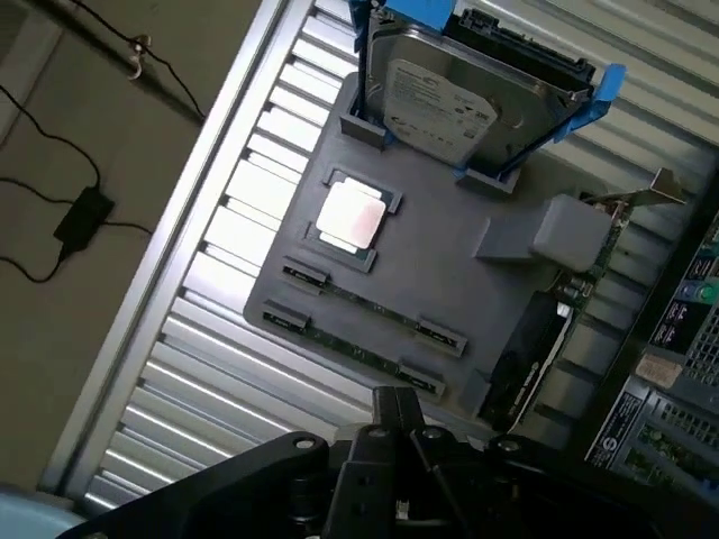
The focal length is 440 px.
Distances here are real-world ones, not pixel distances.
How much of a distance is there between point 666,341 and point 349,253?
0.231 m

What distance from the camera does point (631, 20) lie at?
13.11 inches

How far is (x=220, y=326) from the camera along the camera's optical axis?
1.137 ft

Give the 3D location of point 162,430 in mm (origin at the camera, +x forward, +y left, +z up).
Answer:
(350, 157, -125)

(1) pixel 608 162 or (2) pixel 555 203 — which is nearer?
(2) pixel 555 203

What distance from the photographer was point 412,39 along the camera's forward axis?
0.188 meters

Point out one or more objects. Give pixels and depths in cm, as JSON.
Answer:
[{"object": "CPU", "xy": [352, 215], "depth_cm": 31.9}, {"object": "ram", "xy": [371, 307], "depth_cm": 33.2}]

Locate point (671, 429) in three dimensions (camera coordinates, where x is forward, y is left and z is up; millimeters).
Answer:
(288, -206, -102)

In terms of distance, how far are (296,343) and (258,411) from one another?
65mm

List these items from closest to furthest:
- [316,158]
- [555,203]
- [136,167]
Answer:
[555,203], [316,158], [136,167]

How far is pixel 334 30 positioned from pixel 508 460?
0.336m

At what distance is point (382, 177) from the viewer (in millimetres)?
330

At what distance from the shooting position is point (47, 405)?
124.8cm

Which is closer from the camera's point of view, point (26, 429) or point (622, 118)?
point (622, 118)

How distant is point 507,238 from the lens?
0.884 ft

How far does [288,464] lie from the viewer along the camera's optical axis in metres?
0.095

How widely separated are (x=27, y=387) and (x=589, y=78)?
154.3cm

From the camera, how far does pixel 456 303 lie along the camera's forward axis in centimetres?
33.3
